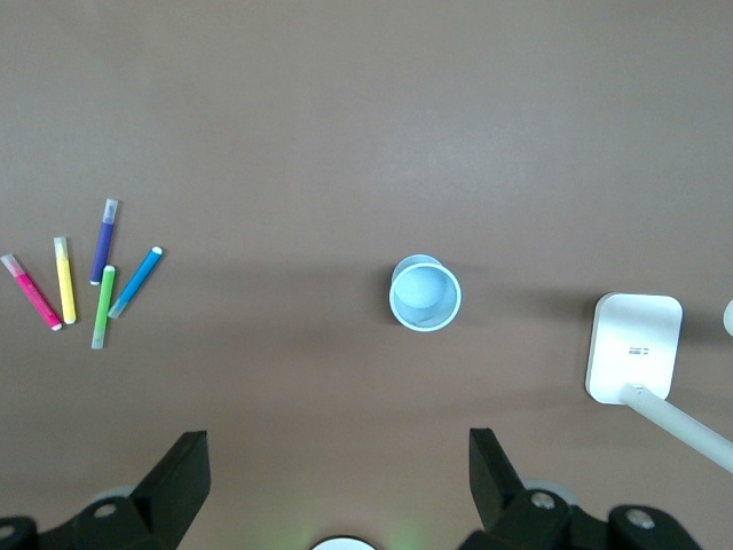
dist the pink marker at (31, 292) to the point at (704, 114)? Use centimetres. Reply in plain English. Close to 100 cm.
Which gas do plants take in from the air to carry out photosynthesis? Plants take in carbon dioxide.
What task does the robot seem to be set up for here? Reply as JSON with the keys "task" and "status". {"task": "put the markers in the cup", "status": "not started, the cup is empty"}
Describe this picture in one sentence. Five colourful markers lie to the left of an empty cup on a plain surface, with a flat white object with an arm on the right and dark gripper parts along the bottom edge.
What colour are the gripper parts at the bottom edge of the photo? Black
